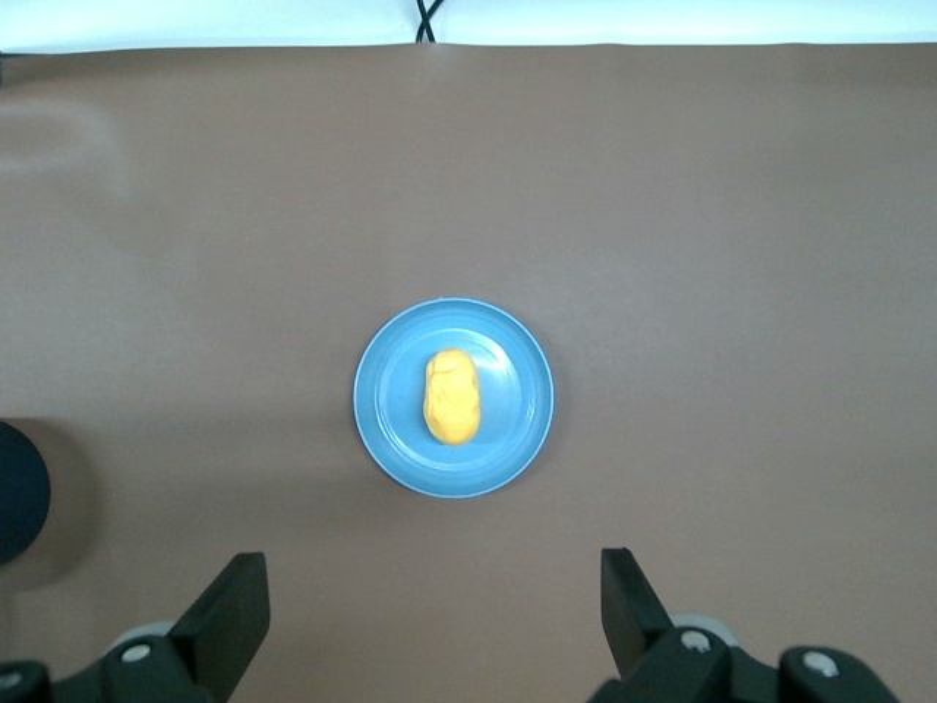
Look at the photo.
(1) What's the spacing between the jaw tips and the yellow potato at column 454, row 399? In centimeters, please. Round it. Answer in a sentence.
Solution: From the fingertips, the distance to the yellow potato at column 454, row 399 comes to 36 cm.
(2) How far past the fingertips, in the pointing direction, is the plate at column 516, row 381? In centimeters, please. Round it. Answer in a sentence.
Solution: Along the gripper's pointing direction, the plate at column 516, row 381 lies ahead of the fingertips by 41 cm.
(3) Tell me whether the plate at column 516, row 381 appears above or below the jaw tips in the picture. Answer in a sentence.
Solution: The plate at column 516, row 381 appears above the jaw tips in the picture.
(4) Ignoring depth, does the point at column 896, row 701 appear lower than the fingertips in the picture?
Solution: Yes.
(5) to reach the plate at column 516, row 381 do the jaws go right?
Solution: Yes
